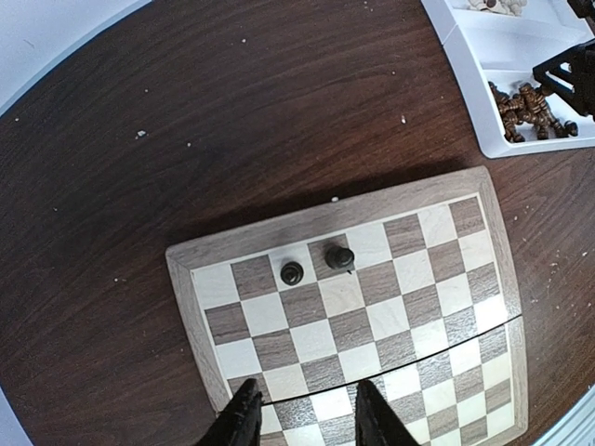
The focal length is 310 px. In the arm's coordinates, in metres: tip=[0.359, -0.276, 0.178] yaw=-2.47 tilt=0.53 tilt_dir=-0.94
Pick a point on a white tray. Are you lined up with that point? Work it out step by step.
White tray: at (496, 48)
Spot straight below the gripper: (304, 320)
Error right in the picture ≈ 0.223 m
Error up in the picture ≈ 0.289 m
Picture right, in the arm's axes = (cos(yaw), sin(yaw)) = (cos(-2.47), sin(-2.47)) = (-0.783, -0.622)
Picture up, in the arm's axes = (-sin(yaw), cos(yaw)) = (0.622, -0.783)
Move = error right · picture right + error up · picture up = 0.223 · (-0.783, -0.622) + 0.289 · (0.622, -0.783) = (0.005, -0.365) m
Goal = tip + move = (0.359, -0.276) + (0.005, -0.365) = (0.364, -0.641) m
Distance to move = √(0.005² + (-0.365)²) = 0.365 m
Lined up (within 0.02 m)? 0.365 ≥ 0.02, so no
